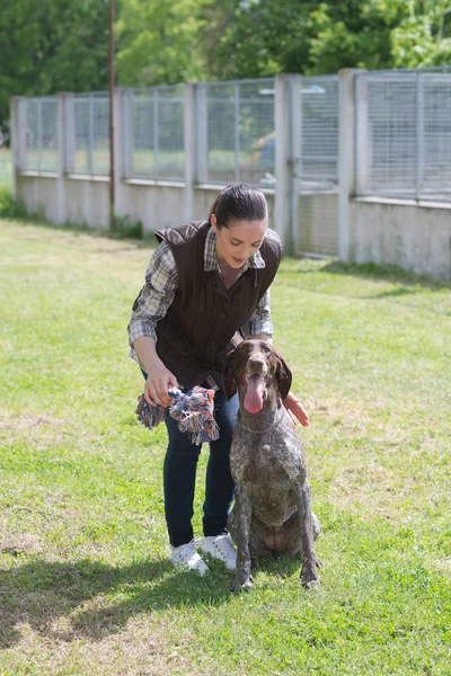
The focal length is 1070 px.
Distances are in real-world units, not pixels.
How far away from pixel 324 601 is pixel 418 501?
5.00 feet

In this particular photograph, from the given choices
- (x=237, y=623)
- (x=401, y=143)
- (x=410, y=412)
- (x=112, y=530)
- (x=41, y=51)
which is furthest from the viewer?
(x=41, y=51)

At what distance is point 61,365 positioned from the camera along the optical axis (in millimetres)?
9320

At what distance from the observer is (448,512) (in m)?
5.61

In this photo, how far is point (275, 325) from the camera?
36.3 ft

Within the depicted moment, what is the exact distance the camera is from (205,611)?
4355 millimetres

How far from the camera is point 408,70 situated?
14617mm

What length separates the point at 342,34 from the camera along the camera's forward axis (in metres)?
31.3

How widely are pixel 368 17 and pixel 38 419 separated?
94.2 ft

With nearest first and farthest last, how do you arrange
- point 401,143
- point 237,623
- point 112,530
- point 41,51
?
point 237,623, point 112,530, point 401,143, point 41,51

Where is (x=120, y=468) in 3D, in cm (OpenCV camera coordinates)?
(-63, 78, 643)

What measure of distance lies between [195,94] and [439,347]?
37.1 feet

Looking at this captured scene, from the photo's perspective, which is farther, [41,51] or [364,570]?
[41,51]

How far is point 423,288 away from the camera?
525 inches

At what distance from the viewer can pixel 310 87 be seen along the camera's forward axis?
54.9 feet

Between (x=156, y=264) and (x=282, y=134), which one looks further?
(x=282, y=134)

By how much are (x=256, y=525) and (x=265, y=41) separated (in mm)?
34772

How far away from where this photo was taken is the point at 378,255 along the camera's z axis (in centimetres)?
1538

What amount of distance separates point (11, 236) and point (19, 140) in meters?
6.68

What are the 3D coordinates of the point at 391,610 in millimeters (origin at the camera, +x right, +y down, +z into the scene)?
(668, 1094, 4316)

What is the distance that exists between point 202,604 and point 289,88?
1351 centimetres

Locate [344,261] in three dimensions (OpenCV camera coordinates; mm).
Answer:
(1762, -1128, 15922)
